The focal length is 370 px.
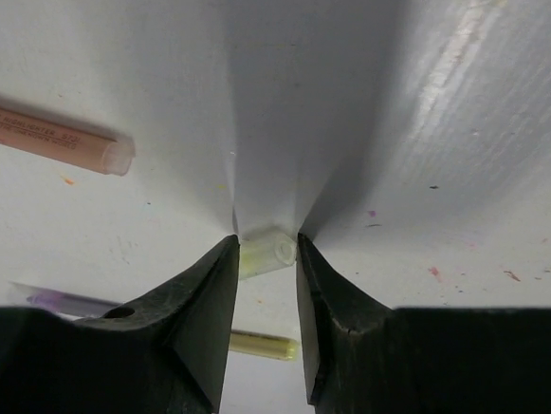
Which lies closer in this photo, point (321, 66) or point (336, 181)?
point (321, 66)

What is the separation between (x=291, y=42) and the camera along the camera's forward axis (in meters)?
0.086

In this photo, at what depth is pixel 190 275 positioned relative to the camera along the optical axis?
10.5cm

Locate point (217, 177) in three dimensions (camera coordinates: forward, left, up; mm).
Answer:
(129, 20, 10)

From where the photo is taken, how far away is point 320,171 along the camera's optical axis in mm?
116

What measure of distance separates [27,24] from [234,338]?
0.201 meters

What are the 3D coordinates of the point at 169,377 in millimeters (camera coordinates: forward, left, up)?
(66, 19, -30)

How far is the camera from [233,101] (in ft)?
0.335

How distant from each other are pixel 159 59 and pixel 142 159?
42mm

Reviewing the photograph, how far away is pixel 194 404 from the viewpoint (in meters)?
0.085

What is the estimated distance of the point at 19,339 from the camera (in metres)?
0.034

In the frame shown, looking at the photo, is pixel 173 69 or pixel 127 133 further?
pixel 127 133

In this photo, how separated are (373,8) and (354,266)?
0.336ft

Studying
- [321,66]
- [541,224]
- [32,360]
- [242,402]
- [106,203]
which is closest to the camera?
[32,360]

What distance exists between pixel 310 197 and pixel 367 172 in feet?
0.074

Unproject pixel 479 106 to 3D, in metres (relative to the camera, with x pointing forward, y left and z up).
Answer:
(0.088, -0.049, 0.024)

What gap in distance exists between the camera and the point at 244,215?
0.142 m

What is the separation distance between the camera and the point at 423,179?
110mm

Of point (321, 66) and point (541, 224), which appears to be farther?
point (541, 224)

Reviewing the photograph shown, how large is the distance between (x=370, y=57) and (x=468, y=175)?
1.83 inches

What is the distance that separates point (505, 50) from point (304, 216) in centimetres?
7.8

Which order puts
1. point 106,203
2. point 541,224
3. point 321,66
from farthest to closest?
point 106,203
point 541,224
point 321,66

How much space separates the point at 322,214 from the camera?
13.2 centimetres
